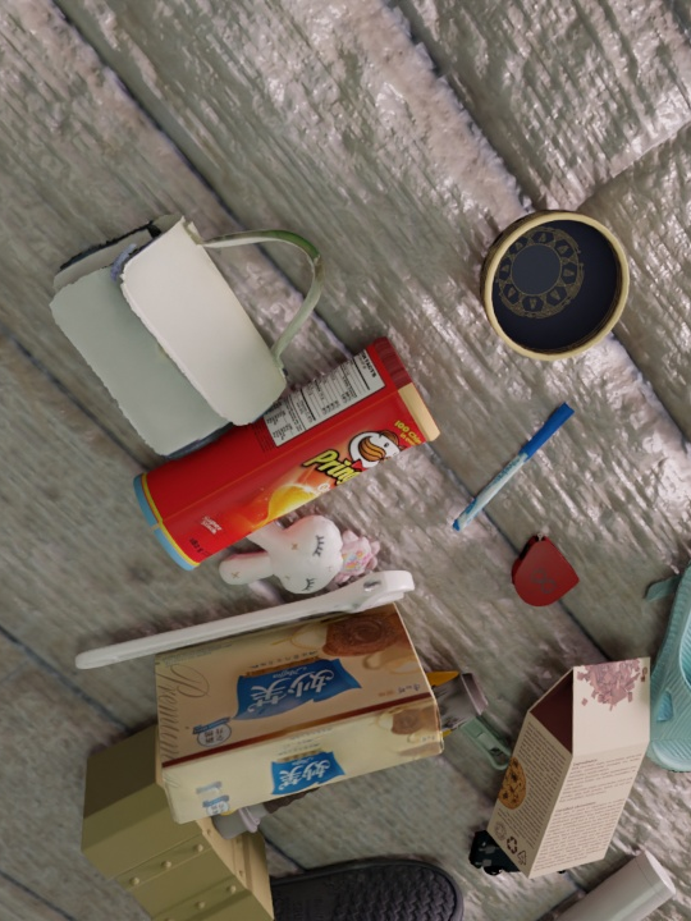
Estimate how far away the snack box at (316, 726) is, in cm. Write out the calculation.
Opposite edges: (155, 760), (433, 691)
Real span across the line of sight ≈ 22.7 cm
Span in pixels = √((433 − 155)² + (760 − 691)²) = 286 px
Focal length ≈ 1170 px
Depth = focal length × real span / span in pixels = 1170 × 22.7 / 286 = 92.9 cm
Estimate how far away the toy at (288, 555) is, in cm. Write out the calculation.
Opposite edges: (220, 576), (376, 542)
Real span across the line of sight ≈ 12.9 cm
Span in pixels = √((376 − 220)² + (576 − 542)²) = 160 px
Depth = focal length × real span / span in pixels = 1170 × 12.9 / 160 = 94.3 cm
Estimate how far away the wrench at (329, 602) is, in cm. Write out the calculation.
Opposite edges: (82, 668), (412, 579)
Real span across the line of sight ≈ 27.7 cm
Span in pixels = √((412 − 82)² + (668 − 579)²) = 342 px
Depth = focal length × real span / span in pixels = 1170 × 27.7 / 342 = 94.8 cm
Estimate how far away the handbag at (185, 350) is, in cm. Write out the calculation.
Opposite edges: (50, 303), (318, 303)
Real span across the line of sight ≈ 18.8 cm
Span in pixels = 318 − 50 = 268 px
Depth = focal length × real span / span in pixels = 1170 × 18.8 / 268 = 82.1 cm
